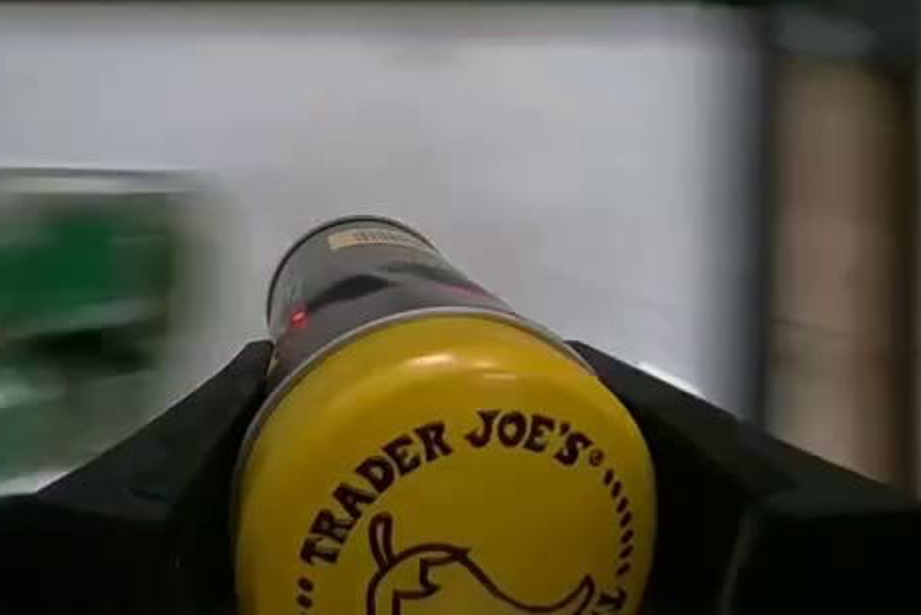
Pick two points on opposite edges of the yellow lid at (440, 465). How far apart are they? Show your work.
Actual span ≈ 4.5 cm
Opposite edges: (245, 465), (649, 465)
Span in pixels = 649 - 245 = 404 px
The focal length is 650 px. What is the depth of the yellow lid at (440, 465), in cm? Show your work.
Depth = focal length × actual span / span in pixels = 650 × 4.5 / 404 = 7.2 cm
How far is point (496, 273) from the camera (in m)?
0.294
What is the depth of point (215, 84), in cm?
32.2
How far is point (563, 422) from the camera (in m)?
0.069
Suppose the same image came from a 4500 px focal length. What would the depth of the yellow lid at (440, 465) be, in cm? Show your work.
Depth = focal length × actual span / span in pixels = 4500 × 4.5 / 404 = 50.1 cm
